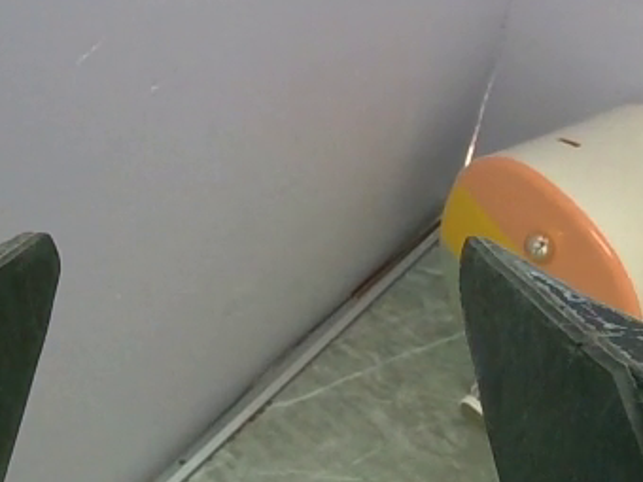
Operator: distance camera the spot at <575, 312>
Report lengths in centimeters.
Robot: 11.1 centimeters
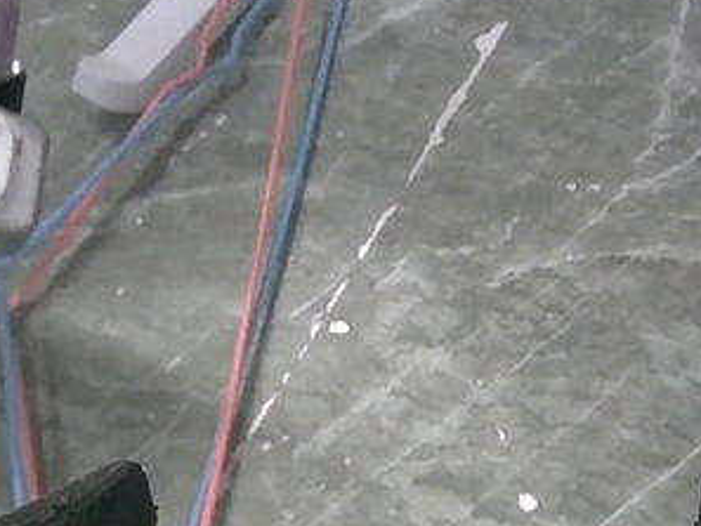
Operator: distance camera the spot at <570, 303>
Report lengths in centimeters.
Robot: 39.2 centimeters
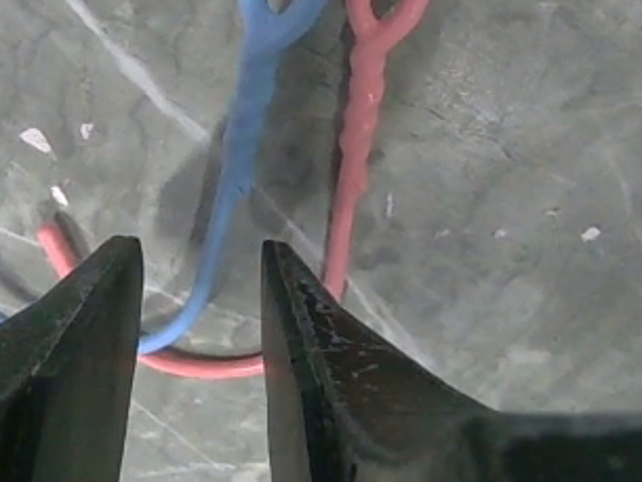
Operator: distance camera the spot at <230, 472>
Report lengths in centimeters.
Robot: 21.3 centimeters
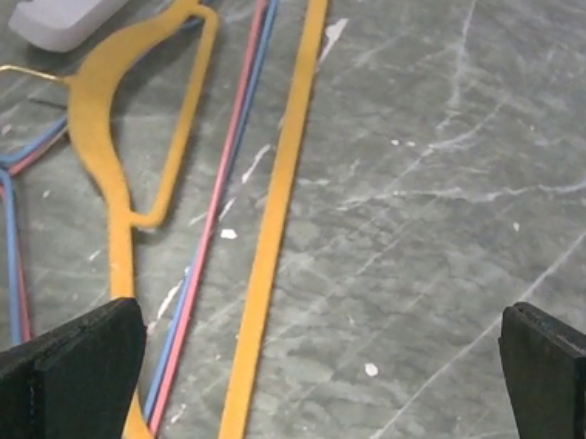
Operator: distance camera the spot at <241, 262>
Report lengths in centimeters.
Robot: 35.0 centimeters
